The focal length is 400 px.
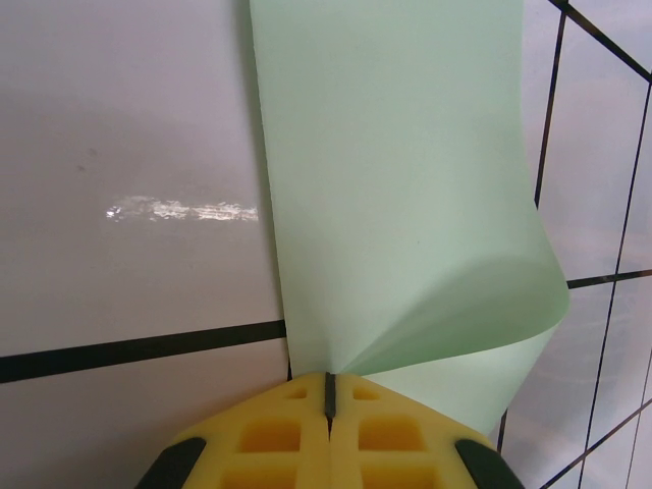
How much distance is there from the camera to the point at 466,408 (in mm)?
136

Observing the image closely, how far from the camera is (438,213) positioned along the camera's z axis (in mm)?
112

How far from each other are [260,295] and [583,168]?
0.501 ft

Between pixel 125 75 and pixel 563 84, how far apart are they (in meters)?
0.147

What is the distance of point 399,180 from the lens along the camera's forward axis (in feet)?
0.330

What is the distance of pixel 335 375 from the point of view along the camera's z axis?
0.089 metres

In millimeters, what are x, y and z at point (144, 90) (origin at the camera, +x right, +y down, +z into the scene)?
(-28, -25, 63)

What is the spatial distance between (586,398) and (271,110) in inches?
8.92

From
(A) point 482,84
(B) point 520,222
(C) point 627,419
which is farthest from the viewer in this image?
(C) point 627,419

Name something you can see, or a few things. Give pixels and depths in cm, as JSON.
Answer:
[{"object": "sheet", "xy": [408, 183], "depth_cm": 10.2}]

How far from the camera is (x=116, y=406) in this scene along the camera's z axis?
2.66 inches

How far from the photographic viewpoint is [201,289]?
74 mm

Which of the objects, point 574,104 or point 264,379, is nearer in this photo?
point 264,379

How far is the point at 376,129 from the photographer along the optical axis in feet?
0.307

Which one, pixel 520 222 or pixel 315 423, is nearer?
pixel 315 423

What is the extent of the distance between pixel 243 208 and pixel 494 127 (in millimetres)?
86

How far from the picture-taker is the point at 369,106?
91 mm

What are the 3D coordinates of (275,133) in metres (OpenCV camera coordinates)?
(-0.009, -0.022, 0.078)
